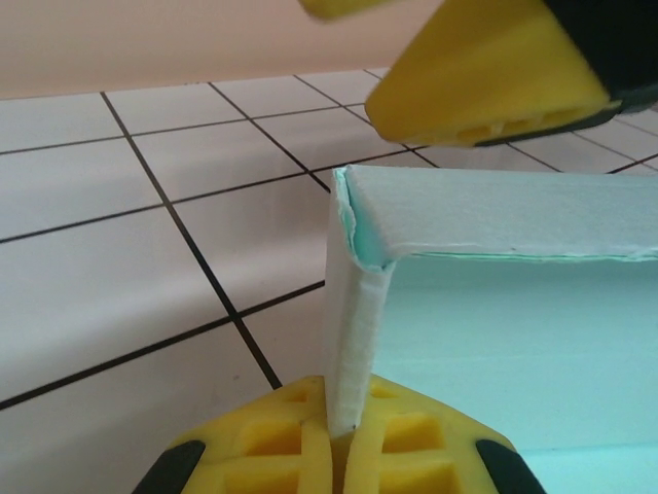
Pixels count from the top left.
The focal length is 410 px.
(1) Does the pale mint-blue thin-card paper box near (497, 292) appear on the left or right relative to the tool tip?
[A] right
[B] left
Solution: [A]
(2) Could you estimate how far the pale mint-blue thin-card paper box is from the camera?
[A] 6 centimetres
[B] 3 centimetres
[C] 11 centimetres
[D] 20 centimetres
Solution: [C]
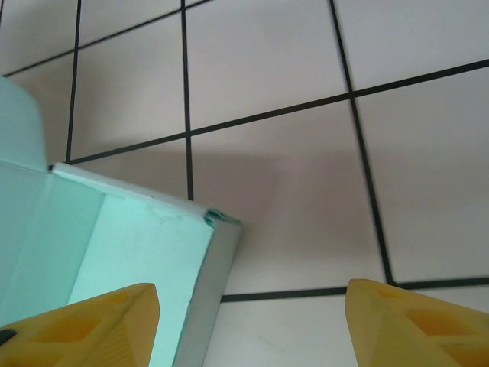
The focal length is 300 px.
(3) Does the pale mint-blue thin-card paper box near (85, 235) appear on the left or right relative to the tool tip?
[A] right
[B] left
Solution: [B]
(4) Could you estimate how far the pale mint-blue thin-card paper box is from the camera?
[A] 2 centimetres
[B] 5 centimetres
[C] 19 centimetres
[D] 9 centimetres
Solution: [C]
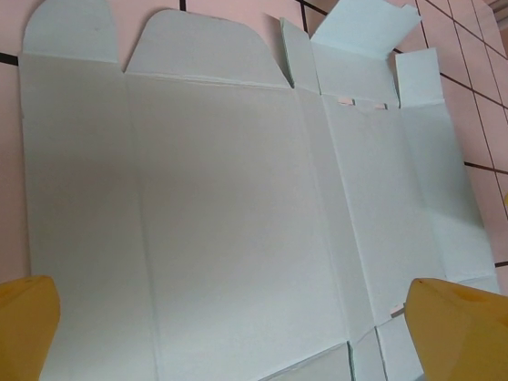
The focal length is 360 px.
(5) Could you estimate how far the paper box near (235, 223) is from the camera?
[A] 11 centimetres
[B] 18 centimetres
Solution: [B]
